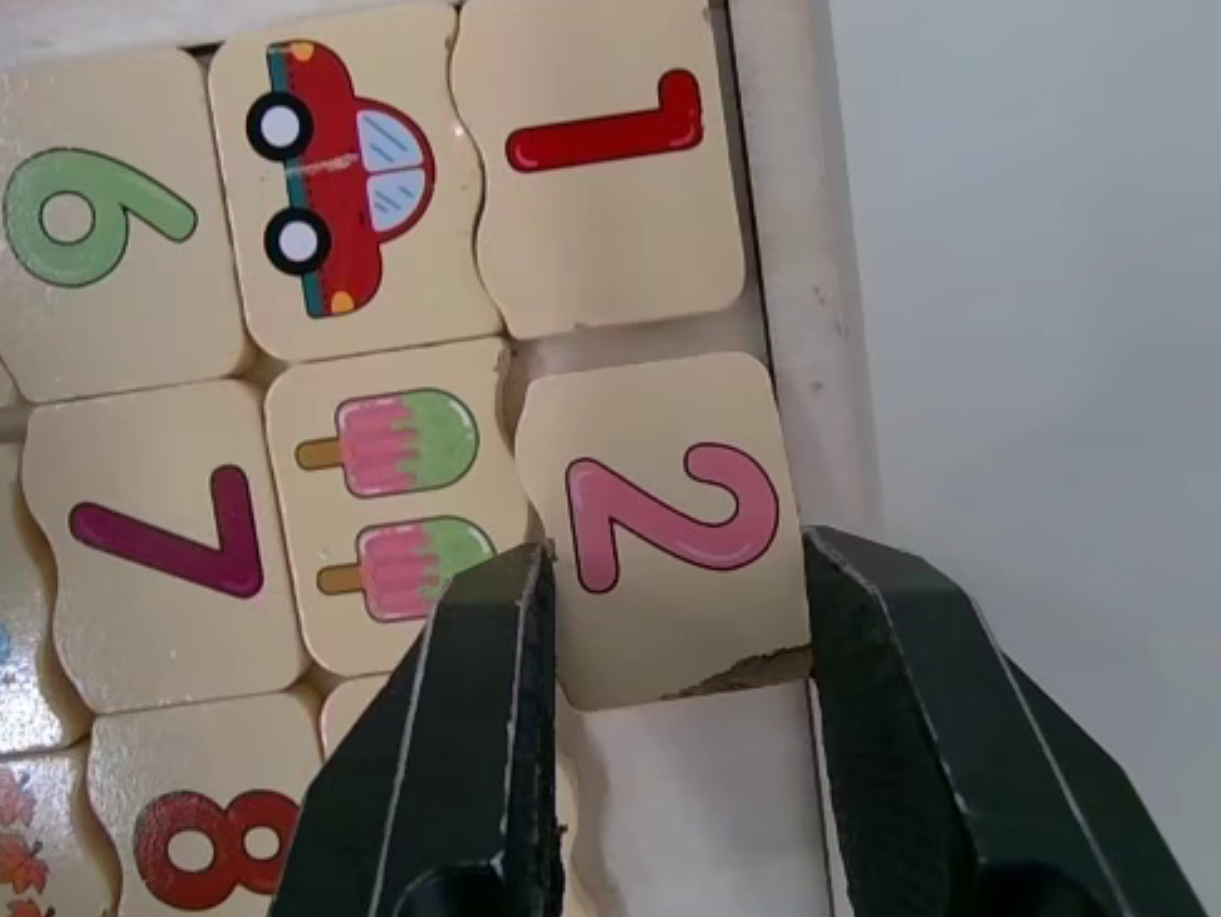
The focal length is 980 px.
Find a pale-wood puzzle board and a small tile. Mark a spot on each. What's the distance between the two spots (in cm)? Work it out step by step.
Pale-wood puzzle board: at (787, 217), depth ≈ 10.2 cm
Small tile: at (89, 154), depth ≈ 10.4 cm
Gap in the image plane ≈ 7.4 cm
Depth gap = 10.4 − 10.2 = 0.2 cm
Total distance = √(gap in the image plane² + depth gap²) = √(7.4² + 0.2²) = 7.4 cm
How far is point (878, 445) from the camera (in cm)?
10.5
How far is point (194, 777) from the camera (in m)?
0.113
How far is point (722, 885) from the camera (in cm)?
11.3
